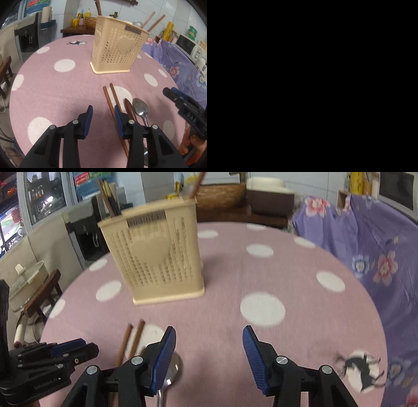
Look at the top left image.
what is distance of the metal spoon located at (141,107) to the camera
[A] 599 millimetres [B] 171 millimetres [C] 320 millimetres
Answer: [B]
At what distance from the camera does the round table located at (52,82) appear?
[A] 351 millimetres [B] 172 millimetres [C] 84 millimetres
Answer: [B]
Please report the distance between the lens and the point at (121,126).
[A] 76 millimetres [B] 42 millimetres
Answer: [A]
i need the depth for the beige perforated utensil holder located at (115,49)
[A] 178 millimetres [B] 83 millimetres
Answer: [A]
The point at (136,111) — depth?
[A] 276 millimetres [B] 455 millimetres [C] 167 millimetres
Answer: [C]
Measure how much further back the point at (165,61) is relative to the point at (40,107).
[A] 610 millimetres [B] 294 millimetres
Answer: [A]
